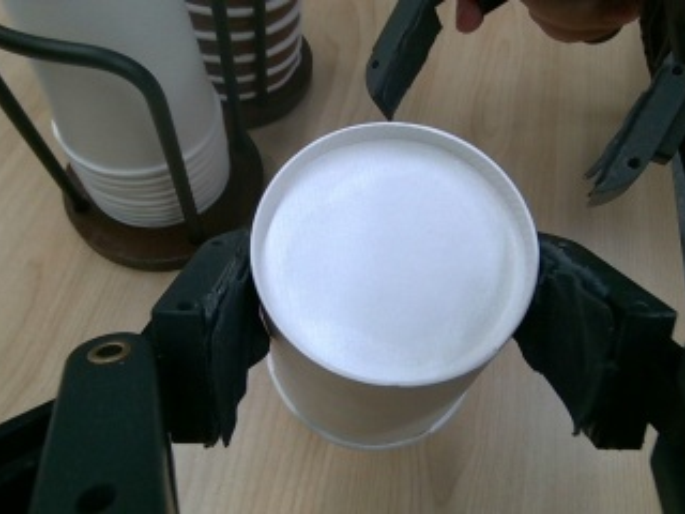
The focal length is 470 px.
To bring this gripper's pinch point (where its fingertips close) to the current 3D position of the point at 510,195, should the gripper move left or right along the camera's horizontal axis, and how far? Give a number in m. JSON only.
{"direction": "right", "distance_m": 0.023}

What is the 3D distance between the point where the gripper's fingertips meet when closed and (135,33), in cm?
12.5

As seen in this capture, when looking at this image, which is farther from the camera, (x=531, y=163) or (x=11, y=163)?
(x=531, y=163)

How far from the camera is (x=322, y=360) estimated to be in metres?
0.076

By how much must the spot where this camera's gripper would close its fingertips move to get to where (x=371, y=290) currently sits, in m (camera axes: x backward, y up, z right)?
(0.030, 0.002, -0.004)

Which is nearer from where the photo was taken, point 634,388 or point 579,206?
point 634,388

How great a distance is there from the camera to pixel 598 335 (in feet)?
0.233

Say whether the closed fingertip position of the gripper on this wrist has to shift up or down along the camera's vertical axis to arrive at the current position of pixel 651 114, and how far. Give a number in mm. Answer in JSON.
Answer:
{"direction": "up", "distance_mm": 49}

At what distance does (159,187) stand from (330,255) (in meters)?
0.155

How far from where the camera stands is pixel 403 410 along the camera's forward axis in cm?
8.6

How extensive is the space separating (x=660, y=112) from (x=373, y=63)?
0.299ft

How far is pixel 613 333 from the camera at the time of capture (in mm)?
69

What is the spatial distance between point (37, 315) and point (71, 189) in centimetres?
6.4

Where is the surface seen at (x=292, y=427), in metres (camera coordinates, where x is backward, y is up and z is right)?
(-0.214, -0.078, -0.023)

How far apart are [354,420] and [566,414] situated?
0.584 feet

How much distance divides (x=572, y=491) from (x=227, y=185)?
22.9cm

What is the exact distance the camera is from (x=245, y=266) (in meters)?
0.088

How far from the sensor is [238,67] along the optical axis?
0.265 metres

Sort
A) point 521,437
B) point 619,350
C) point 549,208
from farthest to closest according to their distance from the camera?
point 549,208 > point 521,437 > point 619,350

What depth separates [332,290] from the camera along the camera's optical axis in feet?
0.272

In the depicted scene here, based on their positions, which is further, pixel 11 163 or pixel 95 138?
pixel 11 163

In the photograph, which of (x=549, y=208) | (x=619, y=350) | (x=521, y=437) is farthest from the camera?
(x=549, y=208)

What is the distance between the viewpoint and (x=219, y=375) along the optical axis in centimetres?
7.5

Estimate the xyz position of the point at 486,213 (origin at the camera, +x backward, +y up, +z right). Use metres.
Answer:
(-0.089, 0.008, 0.028)

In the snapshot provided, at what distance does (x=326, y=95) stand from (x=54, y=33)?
7.43 inches

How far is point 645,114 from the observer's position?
135 mm

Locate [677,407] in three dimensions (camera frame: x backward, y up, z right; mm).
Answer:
(-62, -20, 45)
